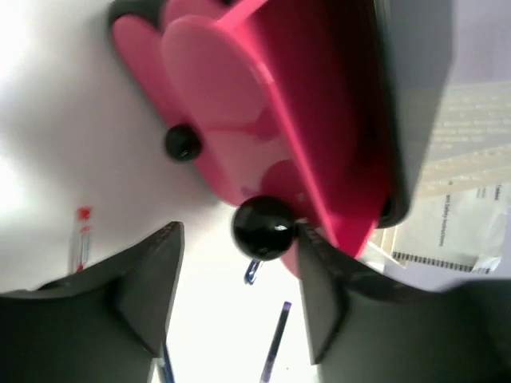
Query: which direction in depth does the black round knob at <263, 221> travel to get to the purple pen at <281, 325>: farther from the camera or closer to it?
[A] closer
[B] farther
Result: B
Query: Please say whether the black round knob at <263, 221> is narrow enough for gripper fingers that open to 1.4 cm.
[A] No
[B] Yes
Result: A
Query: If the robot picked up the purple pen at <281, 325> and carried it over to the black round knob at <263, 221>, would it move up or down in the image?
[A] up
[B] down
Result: A
